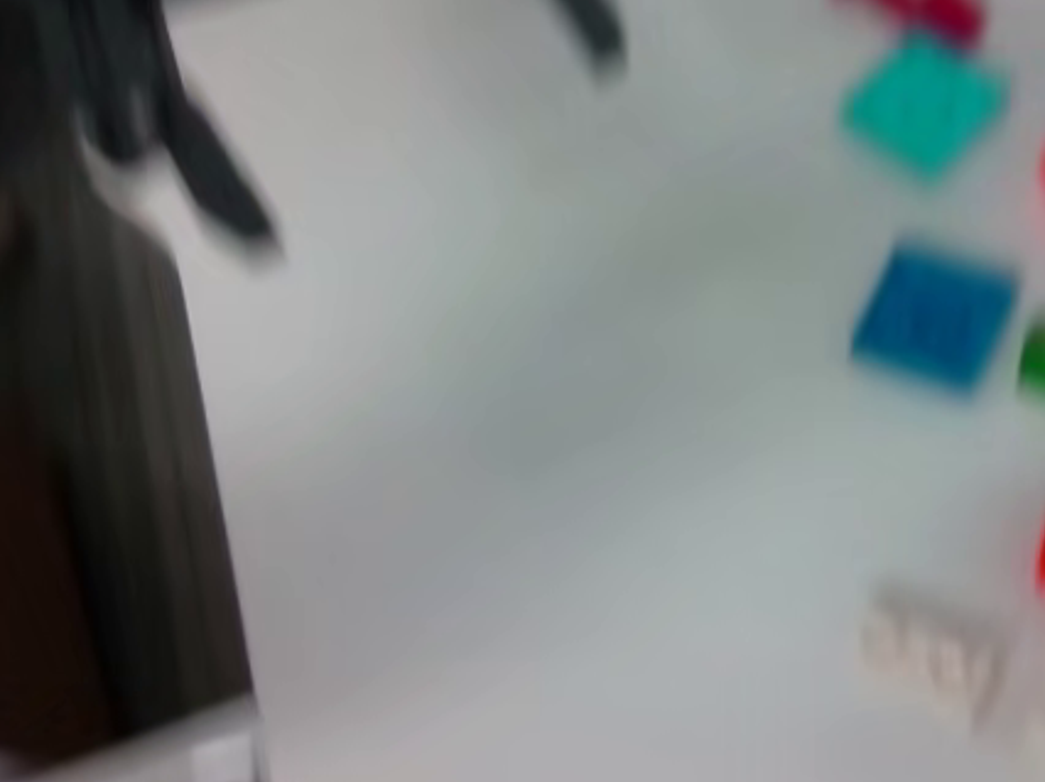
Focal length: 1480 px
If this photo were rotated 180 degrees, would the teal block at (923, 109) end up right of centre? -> no
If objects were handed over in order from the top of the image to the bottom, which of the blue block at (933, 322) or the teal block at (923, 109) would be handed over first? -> the teal block
